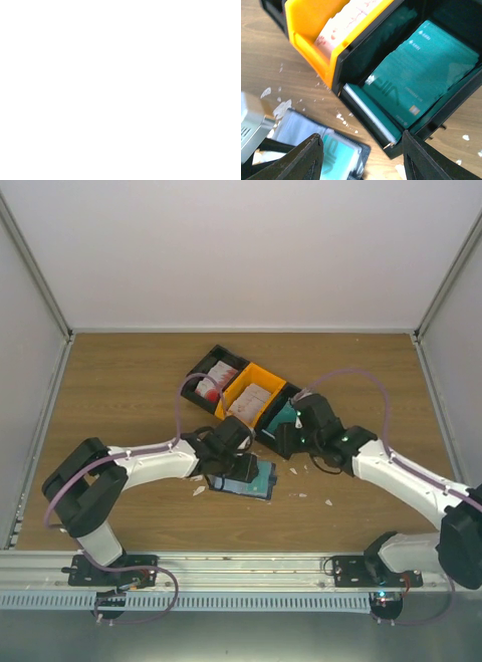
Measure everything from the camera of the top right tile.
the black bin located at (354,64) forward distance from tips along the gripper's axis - 4.0 inches
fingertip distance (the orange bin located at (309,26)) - 8.3 inches
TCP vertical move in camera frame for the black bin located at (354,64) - Up
